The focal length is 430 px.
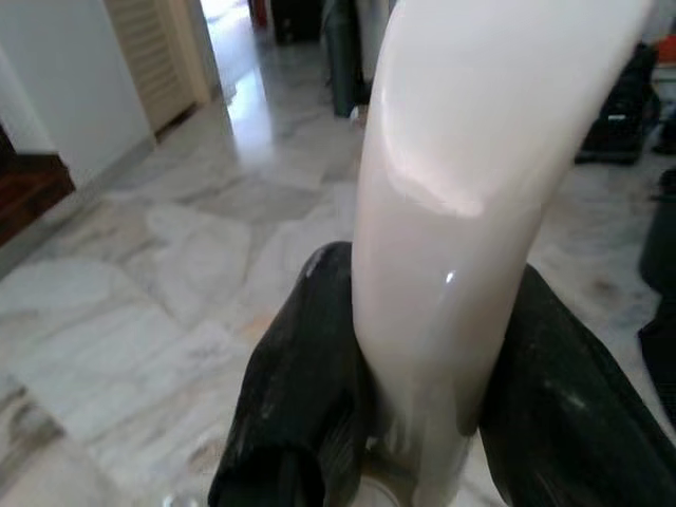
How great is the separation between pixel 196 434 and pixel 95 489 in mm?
207

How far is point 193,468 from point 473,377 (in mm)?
955

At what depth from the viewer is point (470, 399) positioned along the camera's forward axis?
65 millimetres

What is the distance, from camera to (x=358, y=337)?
0.06m

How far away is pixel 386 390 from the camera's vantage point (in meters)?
0.06

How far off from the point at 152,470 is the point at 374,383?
98.3 centimetres

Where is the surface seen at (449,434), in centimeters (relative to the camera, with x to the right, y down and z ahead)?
(1.7, 3.0, 6.9)

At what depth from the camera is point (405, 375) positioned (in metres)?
0.06

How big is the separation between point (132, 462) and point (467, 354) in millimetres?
1024

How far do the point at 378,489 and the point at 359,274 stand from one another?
0.126 ft

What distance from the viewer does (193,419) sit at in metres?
0.94

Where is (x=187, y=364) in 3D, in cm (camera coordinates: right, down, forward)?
(-38.4, 28.7, 105.8)

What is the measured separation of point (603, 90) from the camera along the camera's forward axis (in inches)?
3.02

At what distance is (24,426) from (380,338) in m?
1.22

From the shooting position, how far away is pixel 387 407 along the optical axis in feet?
0.21

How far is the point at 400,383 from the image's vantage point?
0.206 ft

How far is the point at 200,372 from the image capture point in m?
1.04

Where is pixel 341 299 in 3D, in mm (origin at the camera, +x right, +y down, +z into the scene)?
(0, 7, 64)
